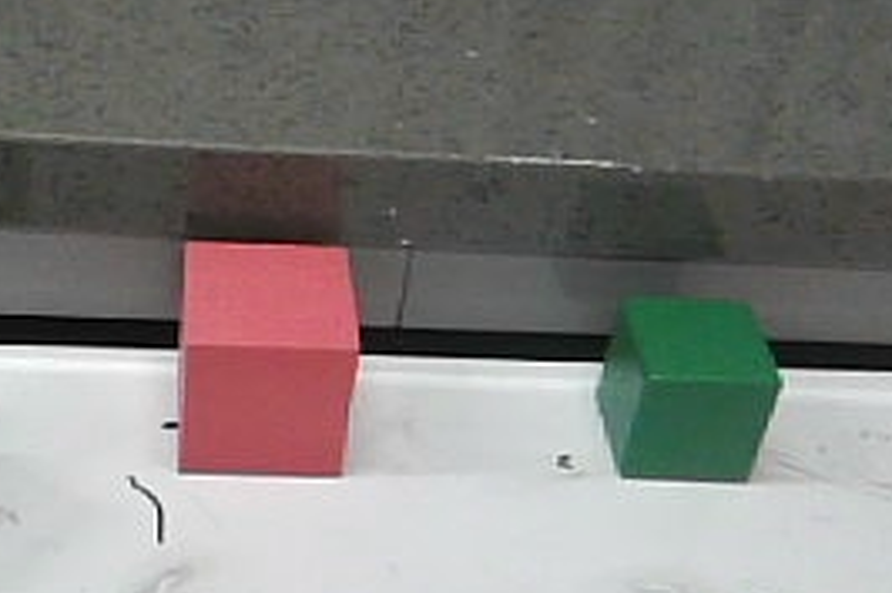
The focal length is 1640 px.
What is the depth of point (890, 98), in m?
0.649
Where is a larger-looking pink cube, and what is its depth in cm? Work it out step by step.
Position in the image: (273, 309)
Edge pixels: (269, 246), (269, 474)
Size in the image = 474 − 246 = 228 px
Physical size ≈ 8.1 cm
Distance from the camera = focal length × physical size / size in the image = 1640 × 8.1 / 228 = 58.3 cm
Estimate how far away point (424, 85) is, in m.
0.625
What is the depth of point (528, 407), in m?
0.626
